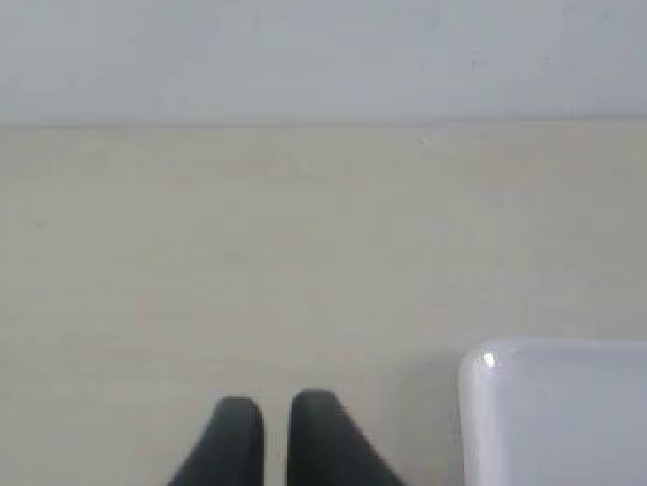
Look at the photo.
Please tell me whether the point at <43, 199> or the point at <461, 364> is farther from the camera. The point at <43, 199>.
Pick the farther one: the point at <197, 472> or the point at <562, 172>. The point at <562, 172>.
Looking at this photo, what's the depth of the point at <459, 11> (centimetres)? 64.1 centimeters.
